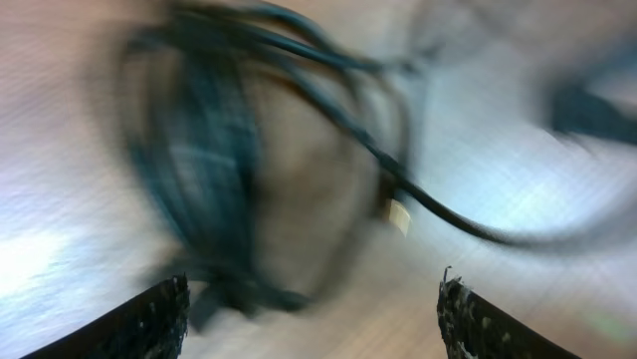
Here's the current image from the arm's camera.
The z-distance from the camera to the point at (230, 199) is 6.1 inches.
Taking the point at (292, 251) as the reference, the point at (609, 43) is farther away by 2.7 inches.
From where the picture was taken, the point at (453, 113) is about 7.7 inches away.
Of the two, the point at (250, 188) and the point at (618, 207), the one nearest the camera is the point at (250, 188).
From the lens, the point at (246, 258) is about 6.3 inches away.
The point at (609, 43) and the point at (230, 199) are 11.4 inches apart.
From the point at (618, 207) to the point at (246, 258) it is 11.3 inches.
